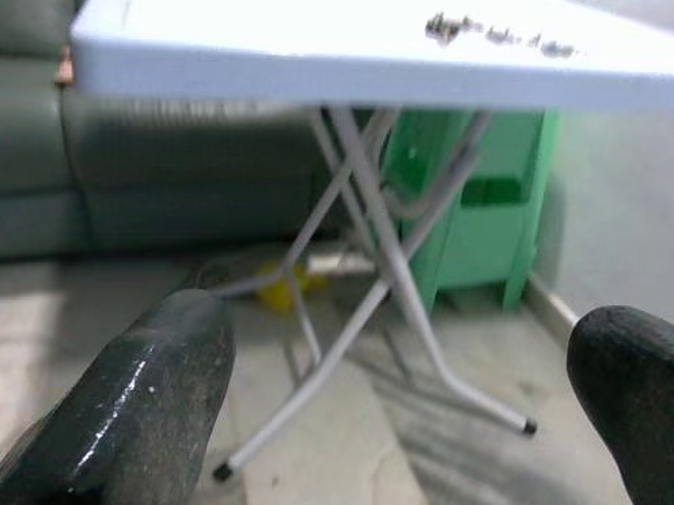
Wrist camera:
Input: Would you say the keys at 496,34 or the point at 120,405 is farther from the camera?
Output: the keys at 496,34
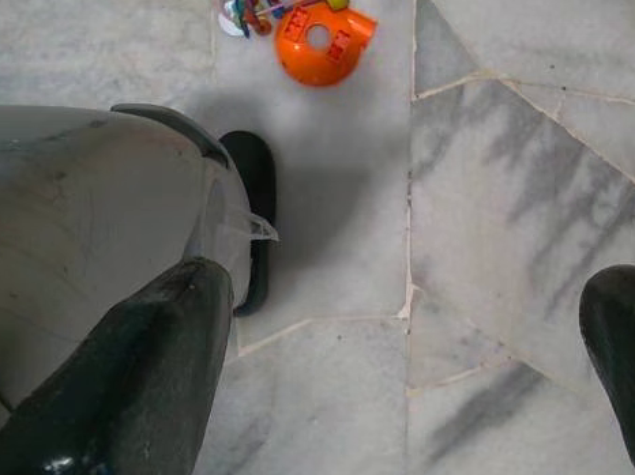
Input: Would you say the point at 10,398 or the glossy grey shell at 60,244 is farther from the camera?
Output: the glossy grey shell at 60,244
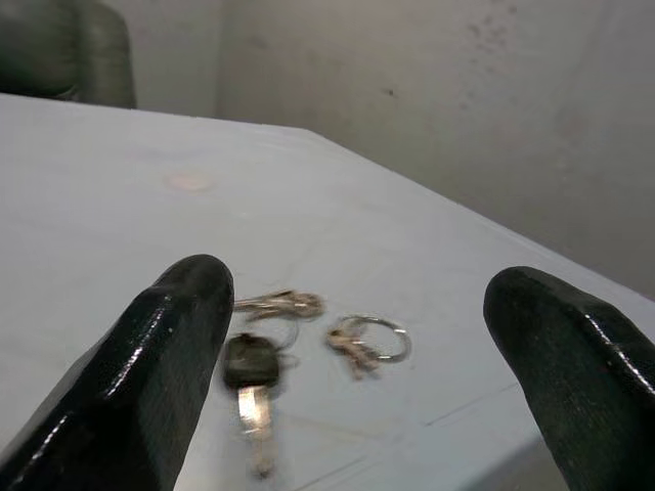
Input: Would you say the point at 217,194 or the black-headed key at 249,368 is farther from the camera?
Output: the point at 217,194
